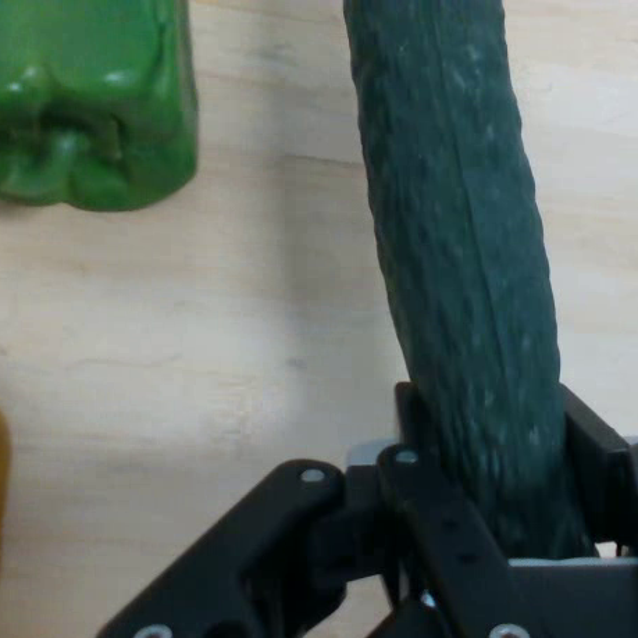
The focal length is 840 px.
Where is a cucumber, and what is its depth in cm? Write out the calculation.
Pixel: (463, 278)
Endpoints: (387, 291), (548, 265)
Size in the image = sqrt((548 - 387)^2 + (291 - 265)^2) = 163 px
True size ≈ 3.3 cm
Distance from the camera = focal length * true size / size in the image = 840 * 3.3 / 163 = 17.0 cm
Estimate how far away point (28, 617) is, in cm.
21.4
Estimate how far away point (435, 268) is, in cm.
16.7
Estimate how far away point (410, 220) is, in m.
0.170
